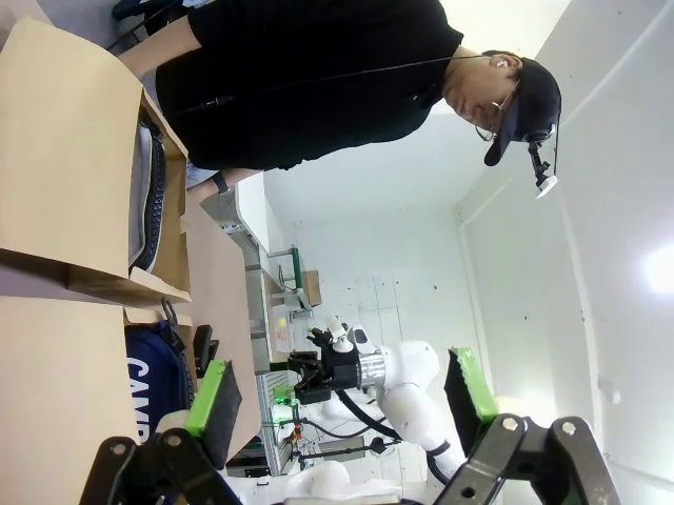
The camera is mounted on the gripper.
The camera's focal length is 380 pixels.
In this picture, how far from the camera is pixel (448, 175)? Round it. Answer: roughly 3.4 meters
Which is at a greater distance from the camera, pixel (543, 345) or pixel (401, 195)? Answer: pixel (401, 195)
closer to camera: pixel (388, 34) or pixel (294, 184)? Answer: pixel (388, 34)
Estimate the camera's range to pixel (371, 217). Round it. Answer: roughly 3.9 meters
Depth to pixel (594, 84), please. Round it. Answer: roughly 1.7 meters
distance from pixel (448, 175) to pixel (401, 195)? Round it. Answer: roughly 0.5 meters
